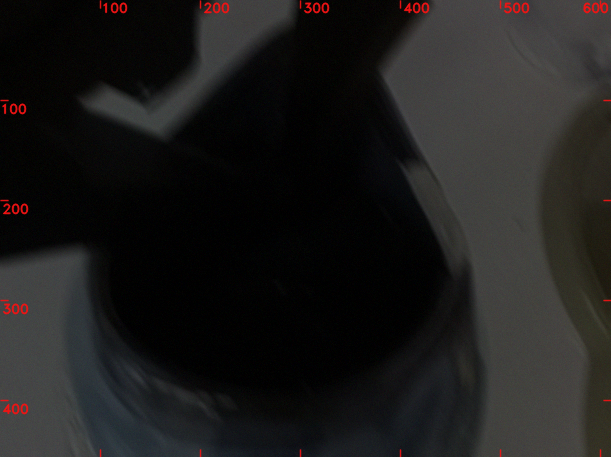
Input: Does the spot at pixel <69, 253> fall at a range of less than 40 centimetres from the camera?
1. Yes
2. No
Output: 1.
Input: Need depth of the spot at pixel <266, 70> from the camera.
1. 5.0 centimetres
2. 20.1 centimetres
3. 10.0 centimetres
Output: 3.
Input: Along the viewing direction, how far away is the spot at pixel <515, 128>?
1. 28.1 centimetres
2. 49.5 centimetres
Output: 1.
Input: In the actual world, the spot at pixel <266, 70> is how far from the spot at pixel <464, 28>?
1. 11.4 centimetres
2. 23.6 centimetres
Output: 2.
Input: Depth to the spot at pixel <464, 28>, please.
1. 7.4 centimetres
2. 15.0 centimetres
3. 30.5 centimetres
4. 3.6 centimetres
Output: 3.
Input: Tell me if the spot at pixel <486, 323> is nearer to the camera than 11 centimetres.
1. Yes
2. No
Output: 2.
